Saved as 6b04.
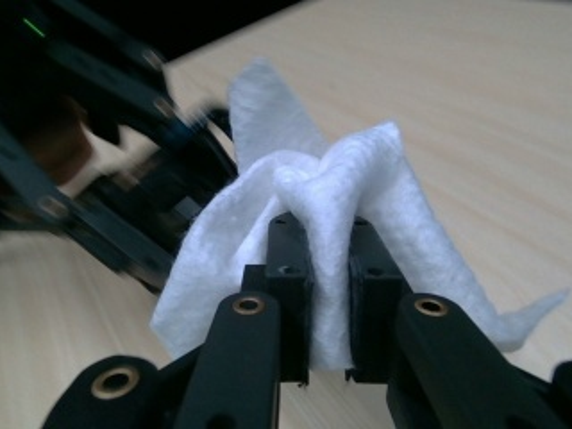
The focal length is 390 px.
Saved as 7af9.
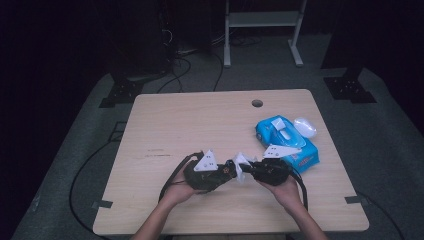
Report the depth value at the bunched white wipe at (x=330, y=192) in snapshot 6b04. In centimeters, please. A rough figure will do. 9 cm
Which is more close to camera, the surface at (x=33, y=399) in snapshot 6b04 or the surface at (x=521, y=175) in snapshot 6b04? The surface at (x=33, y=399) in snapshot 6b04
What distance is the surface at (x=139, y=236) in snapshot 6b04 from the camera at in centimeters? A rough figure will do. 13 cm
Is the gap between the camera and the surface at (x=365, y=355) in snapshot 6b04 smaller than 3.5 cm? No
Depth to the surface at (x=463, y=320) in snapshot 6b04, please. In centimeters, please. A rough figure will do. 6 cm
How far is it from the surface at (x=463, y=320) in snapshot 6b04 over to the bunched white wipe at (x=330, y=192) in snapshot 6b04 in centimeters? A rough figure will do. 4 cm
